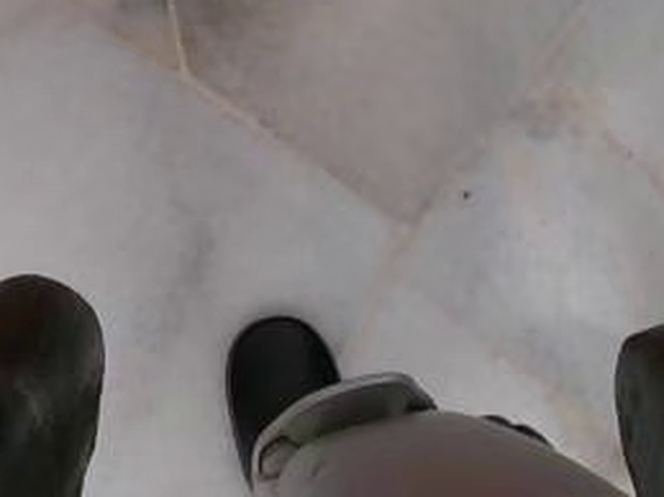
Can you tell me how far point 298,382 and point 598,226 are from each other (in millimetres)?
213

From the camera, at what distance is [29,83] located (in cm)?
62.7

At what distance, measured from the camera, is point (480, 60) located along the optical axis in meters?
0.66

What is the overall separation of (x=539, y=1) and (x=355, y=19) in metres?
0.12

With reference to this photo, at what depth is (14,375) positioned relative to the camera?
3.10 inches

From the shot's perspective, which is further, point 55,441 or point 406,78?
point 406,78

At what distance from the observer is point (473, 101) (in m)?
0.65

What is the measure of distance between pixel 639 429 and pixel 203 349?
54.1cm

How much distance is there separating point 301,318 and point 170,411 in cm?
9.7

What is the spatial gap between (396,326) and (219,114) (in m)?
0.17

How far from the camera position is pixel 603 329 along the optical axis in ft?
2.15

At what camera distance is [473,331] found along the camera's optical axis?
645 mm

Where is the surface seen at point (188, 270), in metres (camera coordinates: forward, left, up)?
(0.630, 0.089, -0.014)

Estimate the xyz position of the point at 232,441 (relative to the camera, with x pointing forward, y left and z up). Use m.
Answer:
(0.625, 0.062, -0.118)

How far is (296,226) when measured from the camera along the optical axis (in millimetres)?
638

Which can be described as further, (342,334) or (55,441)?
(342,334)

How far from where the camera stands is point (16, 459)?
7.2 cm

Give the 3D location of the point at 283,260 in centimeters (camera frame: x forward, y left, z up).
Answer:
(63.6, 3.2, -0.8)

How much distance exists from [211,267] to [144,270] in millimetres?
40

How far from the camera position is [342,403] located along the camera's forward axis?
371 millimetres
